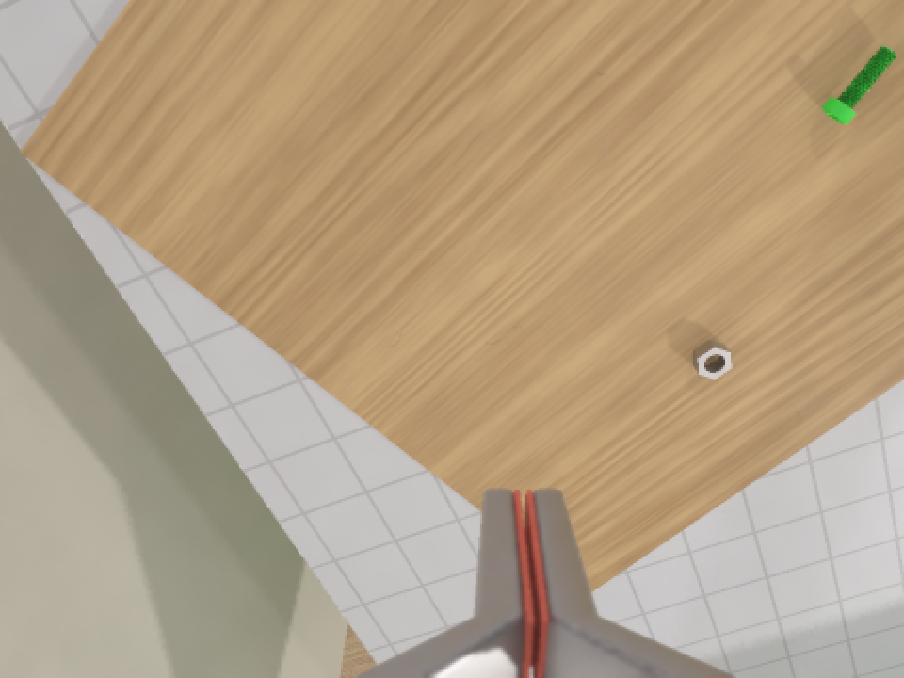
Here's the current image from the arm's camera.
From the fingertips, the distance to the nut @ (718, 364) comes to 0.254 m.
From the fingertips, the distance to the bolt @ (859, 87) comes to 0.260 m.
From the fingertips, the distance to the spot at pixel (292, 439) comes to 0.266 m.
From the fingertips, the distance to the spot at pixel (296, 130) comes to 0.225 m.
